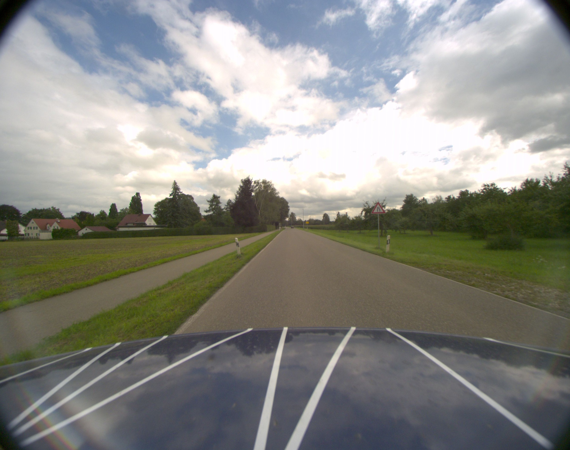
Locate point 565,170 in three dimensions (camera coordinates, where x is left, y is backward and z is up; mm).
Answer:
(-39780, -28474, 8081)

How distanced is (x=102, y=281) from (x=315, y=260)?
8929mm

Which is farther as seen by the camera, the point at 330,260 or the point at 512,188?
the point at 512,188

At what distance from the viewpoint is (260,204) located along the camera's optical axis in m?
75.0

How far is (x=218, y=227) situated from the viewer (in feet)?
237

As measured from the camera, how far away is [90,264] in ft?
47.6

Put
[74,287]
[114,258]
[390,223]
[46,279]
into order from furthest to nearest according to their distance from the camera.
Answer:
[390,223] > [114,258] > [46,279] > [74,287]

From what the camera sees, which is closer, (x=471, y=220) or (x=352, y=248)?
(x=352, y=248)

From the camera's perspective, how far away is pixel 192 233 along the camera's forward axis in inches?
2887

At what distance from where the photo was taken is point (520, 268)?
7.48 m

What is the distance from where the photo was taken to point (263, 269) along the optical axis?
766cm

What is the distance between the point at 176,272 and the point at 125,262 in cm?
885

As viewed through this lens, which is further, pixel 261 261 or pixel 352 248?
pixel 352 248

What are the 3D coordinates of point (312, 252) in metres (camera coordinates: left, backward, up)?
(-1.58, -12.00, -1.52)

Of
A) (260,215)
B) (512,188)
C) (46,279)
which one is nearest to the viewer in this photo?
(46,279)

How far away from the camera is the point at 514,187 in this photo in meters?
40.6

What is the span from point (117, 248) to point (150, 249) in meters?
8.42

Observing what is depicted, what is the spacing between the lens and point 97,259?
1763 centimetres

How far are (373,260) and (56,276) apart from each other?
55.4ft

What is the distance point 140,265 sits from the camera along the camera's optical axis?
41.4 feet

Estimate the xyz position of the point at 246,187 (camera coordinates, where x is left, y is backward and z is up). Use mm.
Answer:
(14328, -72187, 14309)

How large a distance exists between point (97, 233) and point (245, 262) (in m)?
101

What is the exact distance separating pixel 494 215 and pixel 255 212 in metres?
62.8
